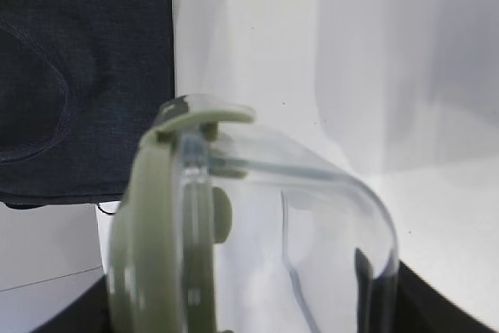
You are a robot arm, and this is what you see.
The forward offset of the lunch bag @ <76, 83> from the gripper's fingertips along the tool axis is 29.8 cm.
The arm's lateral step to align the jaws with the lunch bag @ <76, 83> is 16.4 cm left.
